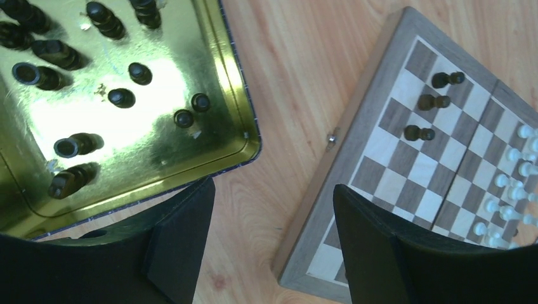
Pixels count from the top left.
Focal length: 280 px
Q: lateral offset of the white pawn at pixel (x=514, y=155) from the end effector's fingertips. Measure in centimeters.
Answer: 28.1 cm to the right.
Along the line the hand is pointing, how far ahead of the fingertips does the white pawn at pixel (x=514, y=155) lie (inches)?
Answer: Something like 5.0 in.
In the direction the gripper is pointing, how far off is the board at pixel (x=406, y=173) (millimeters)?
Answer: Close to 85 mm.
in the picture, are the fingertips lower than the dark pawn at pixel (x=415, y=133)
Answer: Yes.
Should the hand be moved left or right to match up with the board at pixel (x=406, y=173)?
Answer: The answer is right.
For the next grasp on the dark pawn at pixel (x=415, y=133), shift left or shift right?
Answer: Pretty sure it's right.
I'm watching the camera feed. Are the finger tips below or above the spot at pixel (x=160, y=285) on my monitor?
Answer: In the image, the finger tips are above the spot at pixel (x=160, y=285).
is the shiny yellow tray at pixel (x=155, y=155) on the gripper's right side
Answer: No
